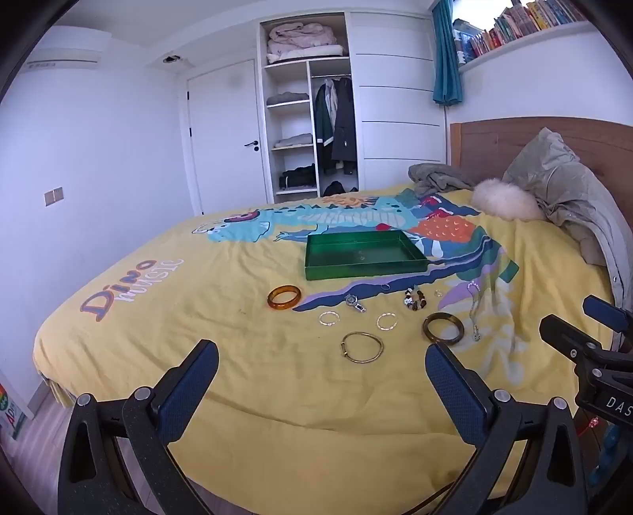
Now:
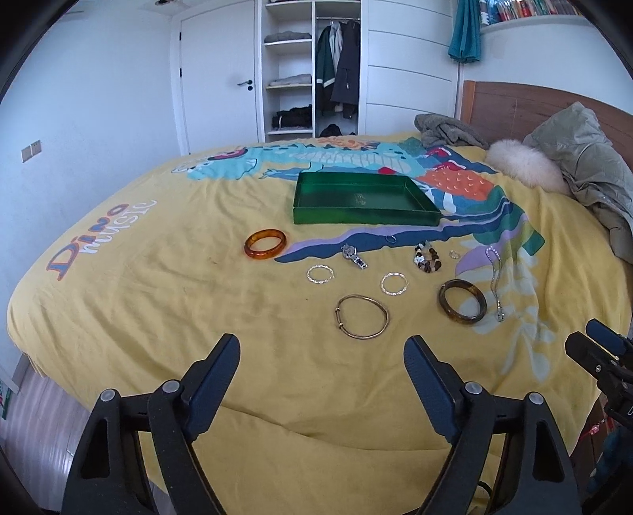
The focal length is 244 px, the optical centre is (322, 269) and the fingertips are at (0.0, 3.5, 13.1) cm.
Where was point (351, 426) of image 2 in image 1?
[353, 424]
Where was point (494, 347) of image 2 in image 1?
[470, 361]
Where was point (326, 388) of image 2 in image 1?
[334, 399]
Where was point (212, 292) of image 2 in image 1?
[244, 335]
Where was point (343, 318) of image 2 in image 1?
[347, 349]
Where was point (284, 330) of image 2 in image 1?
[302, 360]
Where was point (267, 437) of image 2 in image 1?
[288, 437]
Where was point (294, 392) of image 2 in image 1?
[311, 403]
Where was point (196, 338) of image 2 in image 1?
[234, 369]
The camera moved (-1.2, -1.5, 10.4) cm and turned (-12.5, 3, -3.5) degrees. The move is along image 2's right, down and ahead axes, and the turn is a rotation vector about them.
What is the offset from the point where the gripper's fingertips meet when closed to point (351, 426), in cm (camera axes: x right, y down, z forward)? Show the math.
Same point in image 1: (353, 424)
Lens distortion: significant, but it mostly cancels in the depth
With the camera's turn undone = (353, 424) rotated by (12.5, -3, 3.5) degrees = (331, 358)
Shift in y = 358 - 426 = -68 px
Pixels from centre = 358 - 269 = 89 px
Depth = (focal length * move down - pixels from centre * move ahead) / shift = (244 * (-1.5) - 89 * 10.4) / (-68) = (-366 - 925.6) / (-68) = -1291.6 / (-68) = 19.0 cm
Right of the camera: about 2.7 cm
Down from the camera: about 14.4 cm
Offset = (right, down, depth) - fingertips = (2.7, 14.4, 19.0) - (0.0, 3.5, 13.1) = (2.7, 10.9, 5.9) cm
If I closed now, would that point be between the fingertips? no
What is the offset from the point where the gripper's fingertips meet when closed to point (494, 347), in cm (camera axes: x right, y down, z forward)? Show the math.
Same point in image 1: (470, 361)
Lens distortion: too large to triangulate
Depth by eye: about 24.4 cm
Right of the camera: about 22.1 cm
Down from the camera: about 9.9 cm
Offset = (right, down, depth) - fingertips = (22.1, 9.9, 24.4) - (0.0, 3.5, 13.1) = (22.1, 6.4, 11.3) cm
If I closed now, would that point be between the fingertips? no
